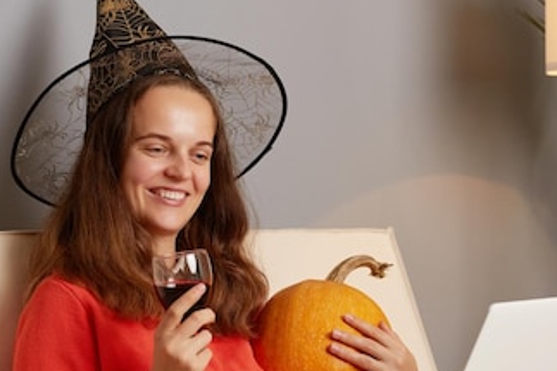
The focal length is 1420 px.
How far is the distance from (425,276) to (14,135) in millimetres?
1221

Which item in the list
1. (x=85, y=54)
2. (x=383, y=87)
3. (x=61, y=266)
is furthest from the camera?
(x=383, y=87)

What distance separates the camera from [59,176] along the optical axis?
2226 mm

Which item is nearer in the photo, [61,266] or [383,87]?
[61,266]

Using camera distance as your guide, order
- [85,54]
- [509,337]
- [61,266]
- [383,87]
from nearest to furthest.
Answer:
1. [509,337]
2. [61,266]
3. [85,54]
4. [383,87]

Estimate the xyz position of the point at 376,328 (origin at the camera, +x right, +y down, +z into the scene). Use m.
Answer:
(0.13, 0.20, 1.94)

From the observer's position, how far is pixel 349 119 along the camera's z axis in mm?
2995

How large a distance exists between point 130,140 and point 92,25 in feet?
1.56

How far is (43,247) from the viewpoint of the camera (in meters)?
1.97

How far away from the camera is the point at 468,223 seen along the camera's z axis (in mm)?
3331

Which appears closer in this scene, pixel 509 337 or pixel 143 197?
pixel 509 337

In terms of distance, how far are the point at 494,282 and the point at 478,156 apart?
1.02 feet

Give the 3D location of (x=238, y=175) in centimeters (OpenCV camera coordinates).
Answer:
(-6, -2, 225)

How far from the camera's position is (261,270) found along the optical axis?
7.43 feet

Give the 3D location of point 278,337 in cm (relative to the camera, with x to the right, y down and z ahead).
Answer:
(0, 21, 195)

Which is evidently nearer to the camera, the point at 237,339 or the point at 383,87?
the point at 237,339

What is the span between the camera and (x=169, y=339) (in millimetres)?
1670

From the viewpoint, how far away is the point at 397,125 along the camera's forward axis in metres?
3.12

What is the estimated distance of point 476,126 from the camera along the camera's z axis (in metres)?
3.34

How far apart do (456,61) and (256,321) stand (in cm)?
138

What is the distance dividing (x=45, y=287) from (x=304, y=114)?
3.59 feet

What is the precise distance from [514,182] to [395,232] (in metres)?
0.46

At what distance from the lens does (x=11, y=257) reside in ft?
6.54
